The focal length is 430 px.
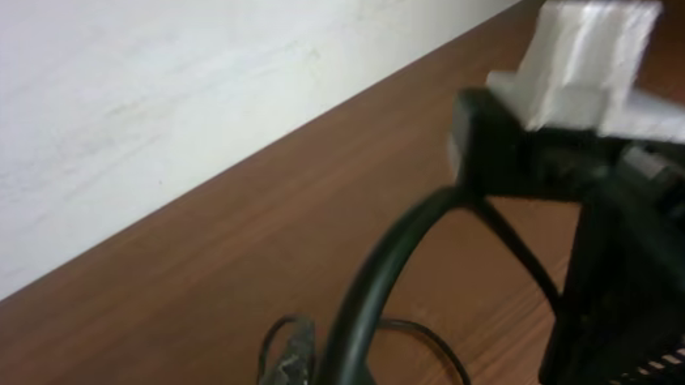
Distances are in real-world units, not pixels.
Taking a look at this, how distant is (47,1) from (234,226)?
0.296 metres

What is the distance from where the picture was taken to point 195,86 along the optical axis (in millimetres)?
512

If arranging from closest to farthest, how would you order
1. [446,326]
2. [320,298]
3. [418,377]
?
[418,377]
[446,326]
[320,298]

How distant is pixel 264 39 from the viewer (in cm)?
54.0

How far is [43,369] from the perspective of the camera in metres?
0.415

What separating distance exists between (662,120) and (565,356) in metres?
0.098

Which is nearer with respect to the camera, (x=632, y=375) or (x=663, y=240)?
(x=663, y=240)

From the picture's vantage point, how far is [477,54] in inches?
28.59

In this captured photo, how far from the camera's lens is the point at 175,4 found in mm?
454

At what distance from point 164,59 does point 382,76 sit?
0.359m

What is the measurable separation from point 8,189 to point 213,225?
0.220 meters

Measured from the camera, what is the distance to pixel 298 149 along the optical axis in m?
0.610

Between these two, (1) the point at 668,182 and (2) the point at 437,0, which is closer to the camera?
(1) the point at 668,182

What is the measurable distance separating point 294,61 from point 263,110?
80mm

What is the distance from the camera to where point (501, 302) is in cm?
39.9

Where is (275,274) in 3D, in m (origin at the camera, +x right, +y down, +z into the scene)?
(-0.073, 0.089, 0.458)

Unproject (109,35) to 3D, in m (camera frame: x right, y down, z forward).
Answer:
(-0.242, -0.163, 0.428)

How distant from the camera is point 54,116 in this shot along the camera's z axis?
0.431m

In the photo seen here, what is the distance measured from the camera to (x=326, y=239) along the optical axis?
48.4cm

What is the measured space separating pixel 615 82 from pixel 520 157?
0.026 meters

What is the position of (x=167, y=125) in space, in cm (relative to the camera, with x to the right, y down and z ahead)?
(-21.5, -8.2, 51.5)

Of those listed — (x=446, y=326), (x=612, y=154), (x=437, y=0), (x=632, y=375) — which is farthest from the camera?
(x=437, y=0)

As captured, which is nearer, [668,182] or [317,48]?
[668,182]
